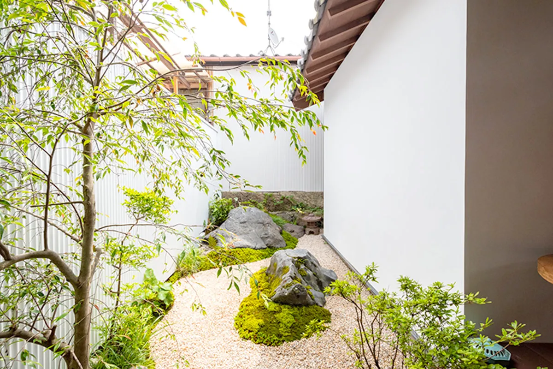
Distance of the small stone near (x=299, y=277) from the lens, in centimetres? The distance from the camera to the small stone near (x=299, y=277) is 309.0 centimetres.
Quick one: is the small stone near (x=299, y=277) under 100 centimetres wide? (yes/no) Yes
